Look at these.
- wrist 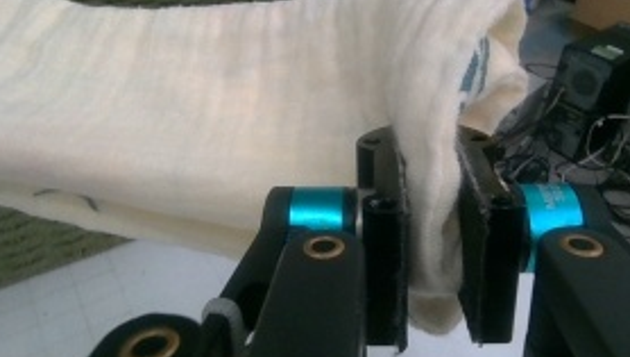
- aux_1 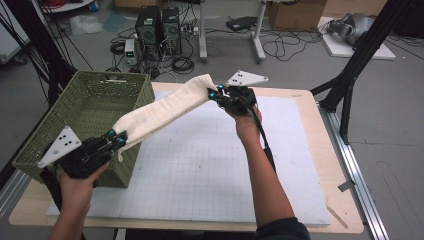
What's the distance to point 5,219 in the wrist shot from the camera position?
Roughly 31.8 cm.
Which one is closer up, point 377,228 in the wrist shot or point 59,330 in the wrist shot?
Pretty sure it's point 377,228 in the wrist shot.
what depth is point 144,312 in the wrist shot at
Its depth is about 33.0 cm.
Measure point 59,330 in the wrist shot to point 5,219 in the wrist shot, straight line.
Looks like 7.4 cm.
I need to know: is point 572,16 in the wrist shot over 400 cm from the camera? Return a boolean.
False
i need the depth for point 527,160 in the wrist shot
152.0 cm from the camera.
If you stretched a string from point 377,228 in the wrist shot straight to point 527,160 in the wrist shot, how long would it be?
~159.3 cm
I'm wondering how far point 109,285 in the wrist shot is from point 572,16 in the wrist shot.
Somewhere around 262.0 cm.
